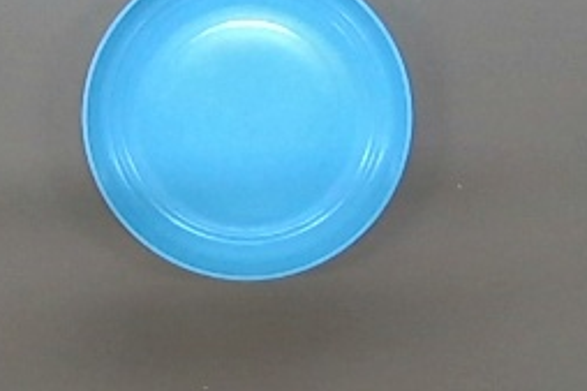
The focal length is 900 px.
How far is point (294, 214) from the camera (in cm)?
56.5
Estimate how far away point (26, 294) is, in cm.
58.6
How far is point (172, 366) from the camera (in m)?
0.596
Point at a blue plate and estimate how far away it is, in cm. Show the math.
Location: (250, 89)
Edge pixels: (84, 116), (412, 116)
Size in the image = 412 - 84 = 328 px
Physical size ≈ 19.7 cm
Depth = focal length × physical size / size in the image = 900 × 19.7 / 328 = 54.1 cm
